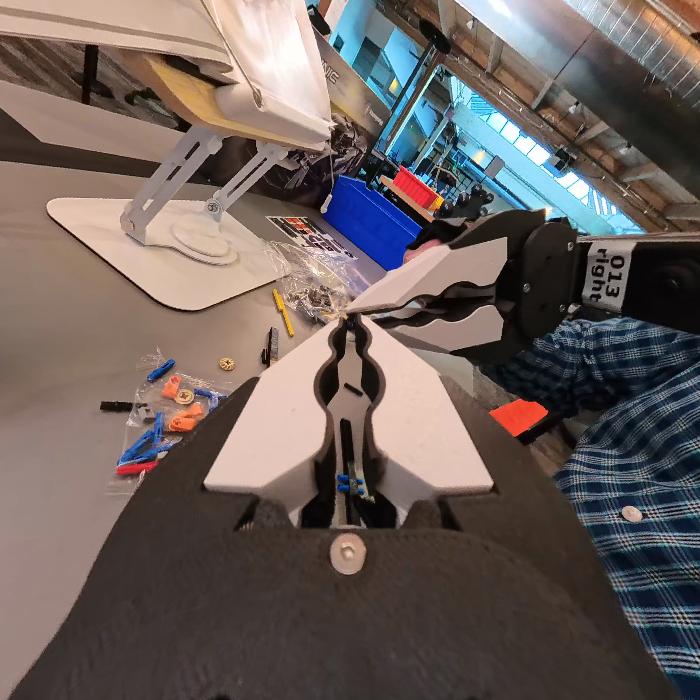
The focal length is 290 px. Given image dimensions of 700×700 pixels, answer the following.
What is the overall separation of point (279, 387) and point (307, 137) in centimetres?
32.7

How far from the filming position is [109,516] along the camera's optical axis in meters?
0.151

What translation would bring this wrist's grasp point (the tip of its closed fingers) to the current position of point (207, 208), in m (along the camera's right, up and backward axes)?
(-0.191, 0.174, -0.241)

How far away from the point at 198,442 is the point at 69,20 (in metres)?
0.176

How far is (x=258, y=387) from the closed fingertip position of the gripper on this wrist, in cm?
7.2

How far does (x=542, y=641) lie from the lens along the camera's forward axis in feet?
0.132

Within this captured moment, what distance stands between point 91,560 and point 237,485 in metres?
0.140

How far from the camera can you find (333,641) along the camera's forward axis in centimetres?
4.0

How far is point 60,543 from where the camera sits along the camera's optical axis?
135 millimetres

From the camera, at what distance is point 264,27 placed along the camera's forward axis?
0.234 metres

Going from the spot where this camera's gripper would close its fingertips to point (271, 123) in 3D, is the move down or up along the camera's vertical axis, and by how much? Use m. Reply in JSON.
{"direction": "up", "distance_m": 0.164}

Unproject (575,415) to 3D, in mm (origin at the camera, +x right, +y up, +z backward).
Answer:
(306, -90, -400)

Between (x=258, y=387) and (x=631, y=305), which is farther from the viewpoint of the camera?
(x=631, y=305)

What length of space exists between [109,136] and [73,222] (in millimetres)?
259

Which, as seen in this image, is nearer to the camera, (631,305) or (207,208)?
(631,305)

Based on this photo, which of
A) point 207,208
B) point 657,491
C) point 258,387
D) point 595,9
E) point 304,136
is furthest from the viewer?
point 595,9

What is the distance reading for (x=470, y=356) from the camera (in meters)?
0.184

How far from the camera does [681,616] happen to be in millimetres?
170

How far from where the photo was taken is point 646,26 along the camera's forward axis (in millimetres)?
2453

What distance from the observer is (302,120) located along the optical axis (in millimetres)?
260

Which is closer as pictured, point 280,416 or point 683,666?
point 280,416

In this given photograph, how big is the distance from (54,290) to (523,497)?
308 millimetres

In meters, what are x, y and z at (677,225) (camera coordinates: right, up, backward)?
(5.398, 2.058, -4.840)

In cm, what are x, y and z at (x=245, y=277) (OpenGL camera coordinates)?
(-12.8, 8.8, -36.0)

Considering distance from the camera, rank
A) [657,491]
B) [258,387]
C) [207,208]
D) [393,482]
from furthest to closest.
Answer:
1. [207,208]
2. [657,491]
3. [258,387]
4. [393,482]

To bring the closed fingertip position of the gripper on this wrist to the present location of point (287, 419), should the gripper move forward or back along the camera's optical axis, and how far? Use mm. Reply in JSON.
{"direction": "back", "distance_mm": 72}

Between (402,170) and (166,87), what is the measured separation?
194.6cm
